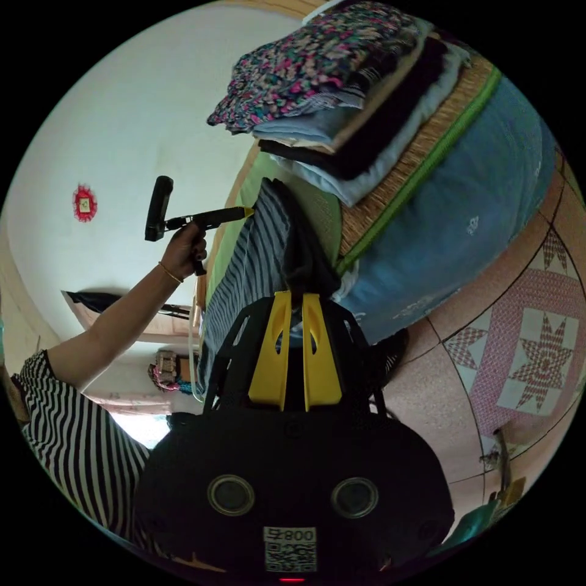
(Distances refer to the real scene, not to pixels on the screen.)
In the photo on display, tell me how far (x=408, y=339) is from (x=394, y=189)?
1.920 ft

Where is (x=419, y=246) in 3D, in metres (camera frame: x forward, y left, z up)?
(0.134, -0.117, 0.048)

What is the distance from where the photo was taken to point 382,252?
14.7cm

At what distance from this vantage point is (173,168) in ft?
1.991

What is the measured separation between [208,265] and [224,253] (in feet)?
1.604

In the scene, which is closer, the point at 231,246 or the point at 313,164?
the point at 313,164

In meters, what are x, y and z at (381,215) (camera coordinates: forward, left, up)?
(0.131, -0.076, 0.073)

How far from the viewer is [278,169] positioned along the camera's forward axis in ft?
1.128

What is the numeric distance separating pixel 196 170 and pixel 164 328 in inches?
77.09

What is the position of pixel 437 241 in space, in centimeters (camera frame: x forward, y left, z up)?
(12.6, -13.7, 5.4)

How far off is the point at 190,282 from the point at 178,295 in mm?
218

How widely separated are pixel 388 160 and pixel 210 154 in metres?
0.964

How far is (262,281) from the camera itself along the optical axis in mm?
277

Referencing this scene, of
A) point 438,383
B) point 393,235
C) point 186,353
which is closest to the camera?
point 393,235

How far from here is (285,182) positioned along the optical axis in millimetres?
298

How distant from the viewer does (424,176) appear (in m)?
0.095

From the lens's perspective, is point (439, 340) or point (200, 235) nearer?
point (200, 235)

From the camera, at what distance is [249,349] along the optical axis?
0.076 meters

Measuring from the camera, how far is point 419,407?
468mm

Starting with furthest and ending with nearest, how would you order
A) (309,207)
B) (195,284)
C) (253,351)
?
(195,284), (309,207), (253,351)

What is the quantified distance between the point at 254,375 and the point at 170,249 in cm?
30.5

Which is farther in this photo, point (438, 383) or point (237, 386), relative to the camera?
point (438, 383)

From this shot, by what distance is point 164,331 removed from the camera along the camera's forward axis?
1.860m
